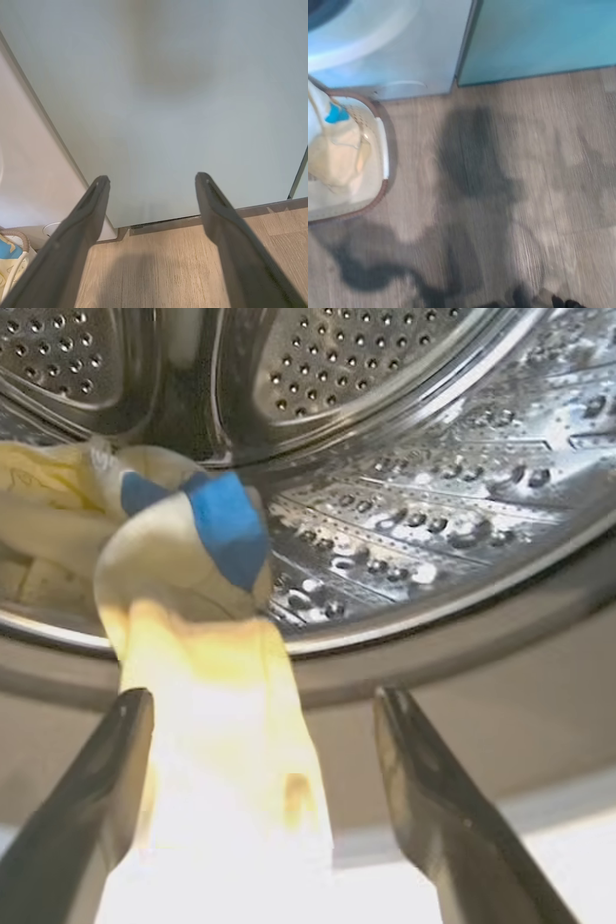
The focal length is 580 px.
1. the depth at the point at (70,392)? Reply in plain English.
The point at (70,392) appears at a camera distance of 40.0 centimetres.
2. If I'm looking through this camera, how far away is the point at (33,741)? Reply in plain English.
The point at (33,741) appears at a camera distance of 17.8 centimetres.
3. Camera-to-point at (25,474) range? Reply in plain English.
The depth of the point at (25,474) is 29.4 centimetres.
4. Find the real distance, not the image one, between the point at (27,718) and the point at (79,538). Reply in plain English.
The estimated distance from the point at (79,538) to the point at (27,718) is 11.9 centimetres.
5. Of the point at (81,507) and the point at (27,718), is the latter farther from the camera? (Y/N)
N.
